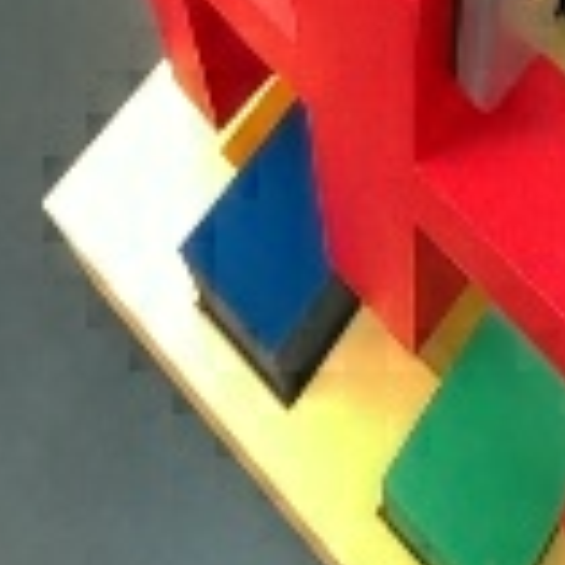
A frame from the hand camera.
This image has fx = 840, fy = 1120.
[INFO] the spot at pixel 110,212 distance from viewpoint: 27 centimeters.
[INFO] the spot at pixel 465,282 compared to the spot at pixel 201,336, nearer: The spot at pixel 465,282.
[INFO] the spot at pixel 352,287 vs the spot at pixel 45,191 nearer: The spot at pixel 352,287.
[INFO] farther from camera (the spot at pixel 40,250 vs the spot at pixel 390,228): The spot at pixel 40,250.
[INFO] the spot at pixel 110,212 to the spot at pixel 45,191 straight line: 8 centimeters.
